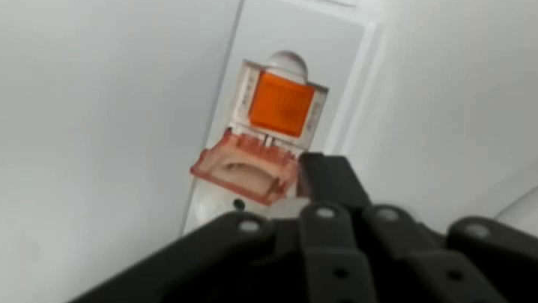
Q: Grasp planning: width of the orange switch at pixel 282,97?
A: About 0.020 meters.
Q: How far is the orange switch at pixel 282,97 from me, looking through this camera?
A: About 0.200 meters.
